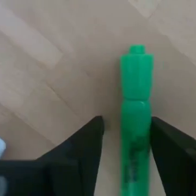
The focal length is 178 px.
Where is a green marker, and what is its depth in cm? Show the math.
Position in the image: (135, 125)
Endpoints: (120, 120), (151, 120)
Size in the image = 151 − 120 = 31 px
True size ≈ 1.7 cm
Depth = focal length × true size / size in the image = 178 × 1.7 / 31 = 9.8 cm
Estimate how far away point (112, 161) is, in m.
0.11
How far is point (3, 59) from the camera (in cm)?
9.4
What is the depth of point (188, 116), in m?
0.11
